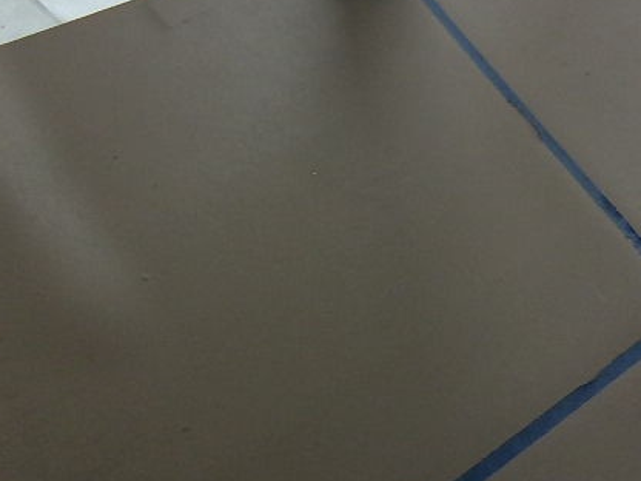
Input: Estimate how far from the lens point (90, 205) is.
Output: around 17.9 inches
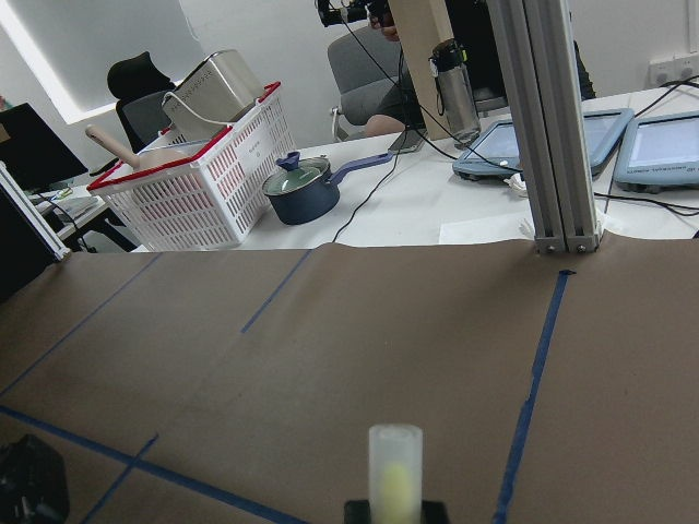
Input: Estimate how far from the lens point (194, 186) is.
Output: around 42.7 inches
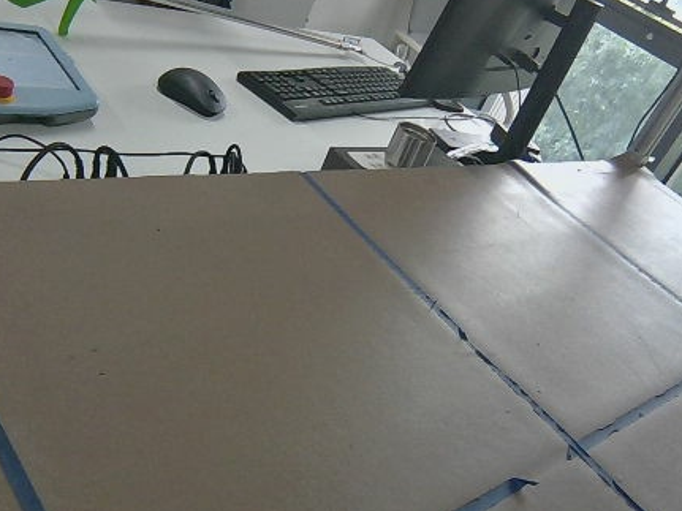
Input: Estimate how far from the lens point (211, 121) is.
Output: around 41.6 inches
